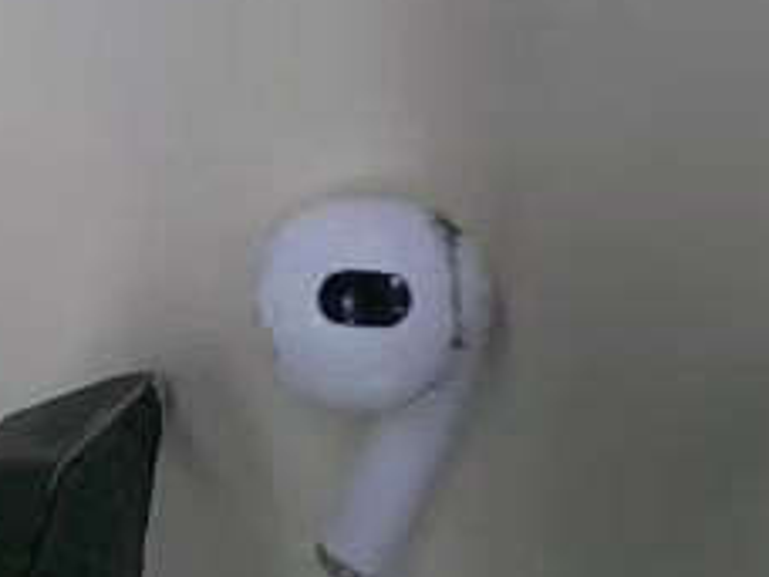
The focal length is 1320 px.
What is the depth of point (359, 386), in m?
0.108
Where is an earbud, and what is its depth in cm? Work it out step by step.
Pixel: (376, 291)
Edges: (348, 195), (425, 500)
Size in the image = sqrt((425 - 348)**2 + (500 - 195)**2) = 315 px
Real size ~ 2.7 cm
Distance = focal length * real size / size in the image = 1320 * 2.7 / 315 = 11.3 cm
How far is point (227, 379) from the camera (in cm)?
11.3
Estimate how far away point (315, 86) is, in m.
0.105
